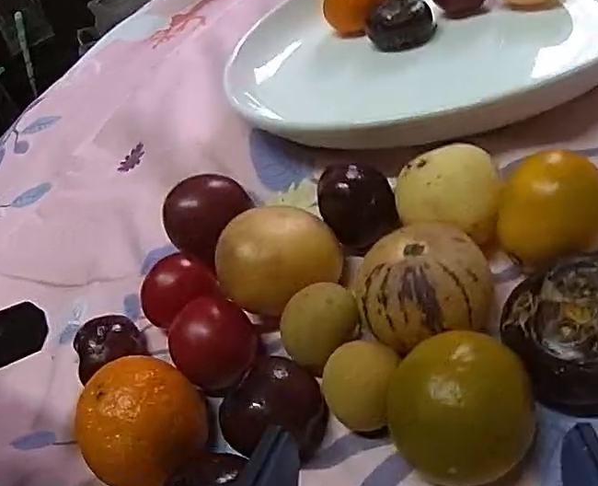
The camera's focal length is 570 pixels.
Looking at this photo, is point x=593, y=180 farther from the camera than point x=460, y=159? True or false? False.
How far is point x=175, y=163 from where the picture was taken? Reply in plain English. In camera coordinates, point x=175, y=163 has a depth of 33.7 centimetres.
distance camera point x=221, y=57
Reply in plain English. From the viewpoint of this photo, point x=221, y=57 is 44.8 centimetres away.
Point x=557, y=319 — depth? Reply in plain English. The picture puts point x=557, y=319 at a depth of 13.7 centimetres.
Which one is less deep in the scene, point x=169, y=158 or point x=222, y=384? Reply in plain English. The nearer to the camera, of point x=169, y=158 and point x=222, y=384, is point x=222, y=384.
